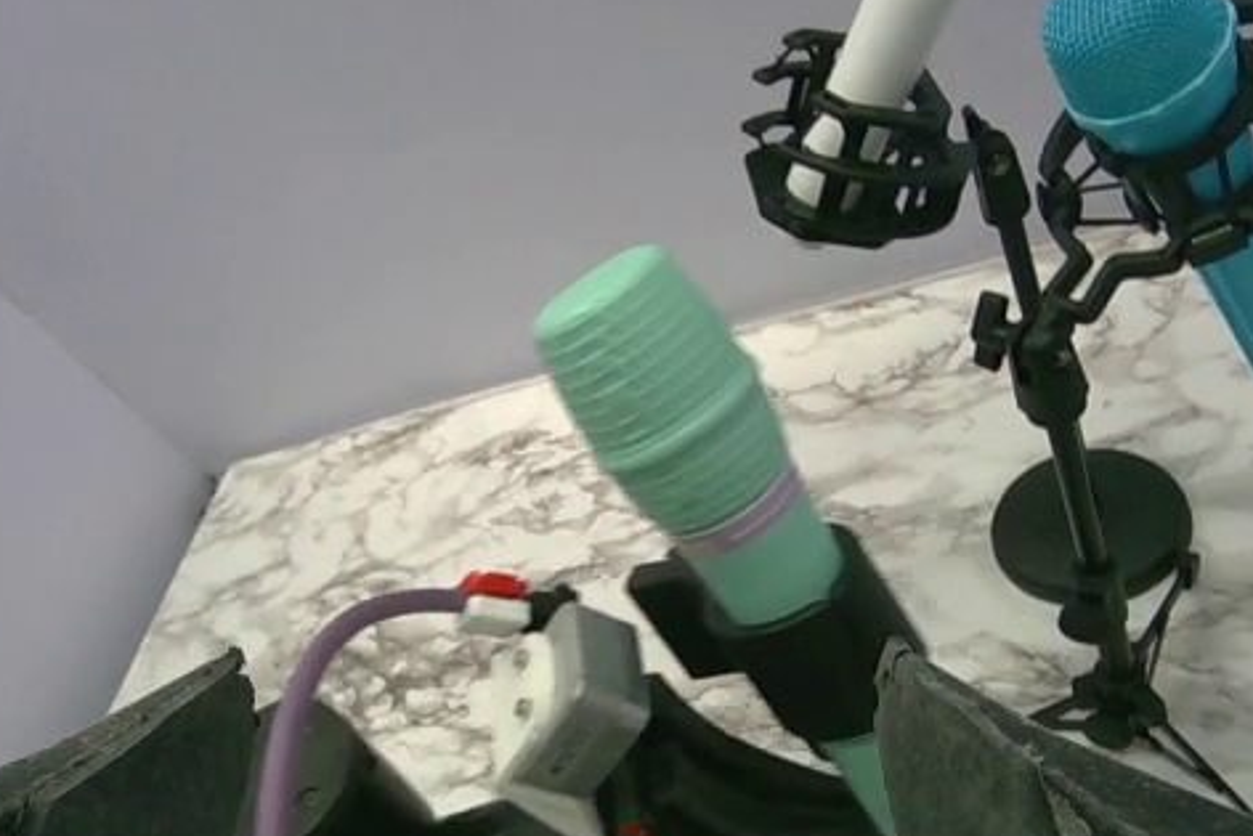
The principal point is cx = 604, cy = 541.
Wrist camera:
What are the coordinates, in cm, of the mint-green microphone in a camera-centered frame with axes x right, y down, z forward?
(1.4, -3.2, 23.4)
If the camera's axes are x right, y down, z forward, what are the coordinates of the mic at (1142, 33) relative to the camera, in cm?
(15.2, -14.3, 29.1)
